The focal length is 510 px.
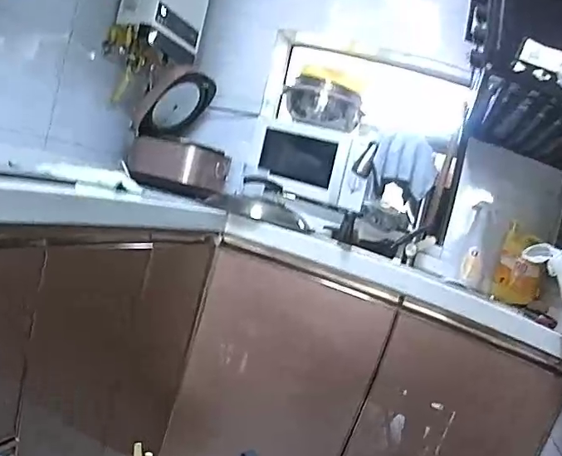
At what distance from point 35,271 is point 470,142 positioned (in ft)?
4.629

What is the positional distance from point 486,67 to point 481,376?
2.155 ft

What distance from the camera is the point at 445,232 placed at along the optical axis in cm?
159.0

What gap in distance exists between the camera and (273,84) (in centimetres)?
178.4

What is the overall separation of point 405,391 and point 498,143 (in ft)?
2.969

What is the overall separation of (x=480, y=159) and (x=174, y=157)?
982 millimetres

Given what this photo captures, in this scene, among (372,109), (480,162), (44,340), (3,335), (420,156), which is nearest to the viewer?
(3,335)

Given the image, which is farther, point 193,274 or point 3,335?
point 193,274

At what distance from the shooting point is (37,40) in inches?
46.91

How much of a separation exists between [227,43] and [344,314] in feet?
3.793

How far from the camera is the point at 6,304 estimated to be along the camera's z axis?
22.51 inches

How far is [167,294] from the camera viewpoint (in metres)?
1.021

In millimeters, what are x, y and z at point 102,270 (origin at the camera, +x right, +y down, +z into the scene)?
(-281, 65, 770)

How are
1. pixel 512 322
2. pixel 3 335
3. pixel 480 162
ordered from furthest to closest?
pixel 480 162 > pixel 512 322 > pixel 3 335

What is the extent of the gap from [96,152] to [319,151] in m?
0.718

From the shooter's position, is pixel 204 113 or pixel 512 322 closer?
pixel 512 322

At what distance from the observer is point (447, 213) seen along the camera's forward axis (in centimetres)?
158.0

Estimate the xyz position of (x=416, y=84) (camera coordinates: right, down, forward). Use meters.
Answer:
(0.506, -0.515, 1.744)

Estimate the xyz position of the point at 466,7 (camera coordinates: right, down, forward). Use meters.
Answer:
(0.714, -0.797, 1.633)

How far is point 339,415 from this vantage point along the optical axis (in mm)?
1112

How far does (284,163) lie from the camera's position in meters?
1.718

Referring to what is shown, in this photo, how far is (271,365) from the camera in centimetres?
115.8

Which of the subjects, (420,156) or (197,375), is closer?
(197,375)
